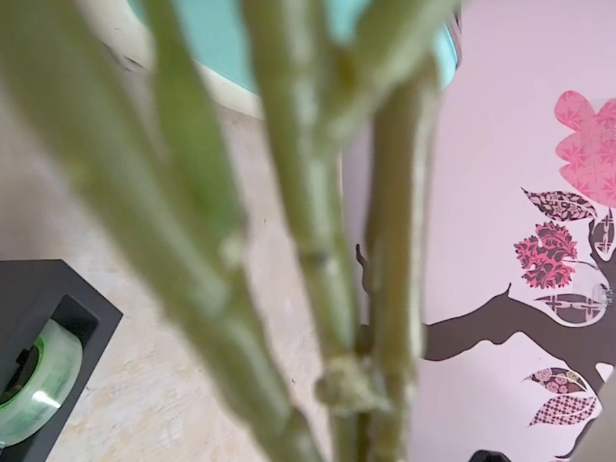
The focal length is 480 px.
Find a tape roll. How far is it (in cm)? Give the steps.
Pixel: (47, 371)
Edge pixels: (12, 377), (60, 405)
Size in pixels = sqrt((60 - 12)**2 + (405 - 377)**2) = 56 px
Actual size ~ 2.1 cm
Distance from the camera = focal length * actual size / size in pixels = 480 * 2.1 / 56 = 18.0 cm
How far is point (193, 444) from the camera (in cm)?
37.4
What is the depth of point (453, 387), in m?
0.707
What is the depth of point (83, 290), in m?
0.219
